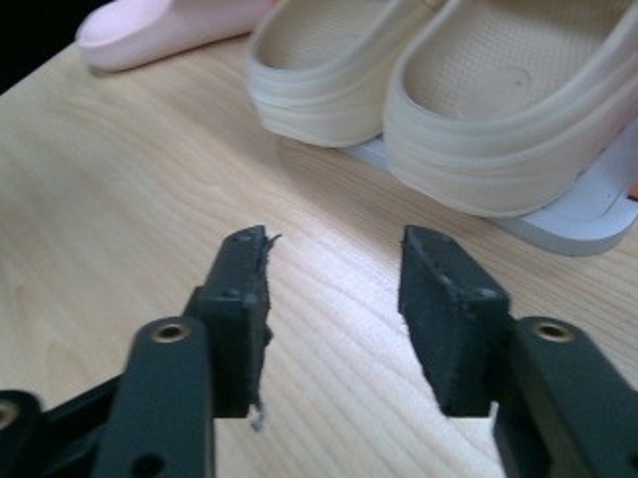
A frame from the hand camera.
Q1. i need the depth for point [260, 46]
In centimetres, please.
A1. Around 22.8 cm.

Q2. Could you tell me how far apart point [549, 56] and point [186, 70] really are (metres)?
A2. Around 0.272 m.

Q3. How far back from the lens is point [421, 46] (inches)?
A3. Around 7.6 in.

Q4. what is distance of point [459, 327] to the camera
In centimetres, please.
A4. Around 7.5 cm.

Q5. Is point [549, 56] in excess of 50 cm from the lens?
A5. No.

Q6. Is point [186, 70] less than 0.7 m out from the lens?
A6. Yes.

